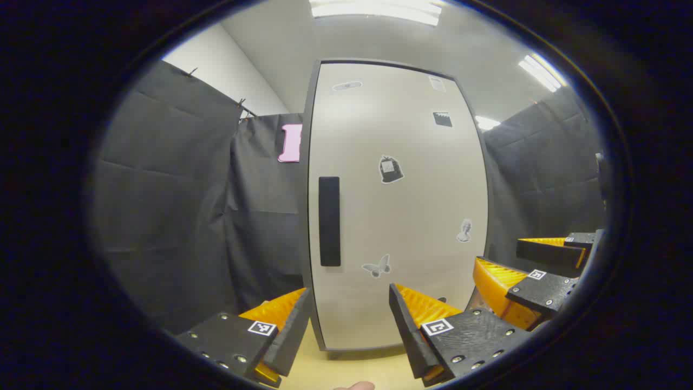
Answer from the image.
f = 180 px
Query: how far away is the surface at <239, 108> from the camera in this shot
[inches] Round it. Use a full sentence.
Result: From where the picture was taken, the surface at <239, 108> is about 46 in away.
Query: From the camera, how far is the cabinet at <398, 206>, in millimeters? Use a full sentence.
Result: The distance from the camera to the cabinet at <398, 206> is 274 mm.
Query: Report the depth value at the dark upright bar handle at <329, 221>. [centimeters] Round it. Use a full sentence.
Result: The range from the camera to the dark upright bar handle at <329, 221> is 26 cm.
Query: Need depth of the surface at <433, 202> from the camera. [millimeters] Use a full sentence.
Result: Along the camera's viewing axis, the surface at <433, 202> is 273 mm out.
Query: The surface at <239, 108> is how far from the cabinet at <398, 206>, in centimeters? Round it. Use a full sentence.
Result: distance from the cabinet at <398, 206> to the surface at <239, 108> is roughly 170 cm
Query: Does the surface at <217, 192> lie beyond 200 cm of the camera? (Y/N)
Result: N.
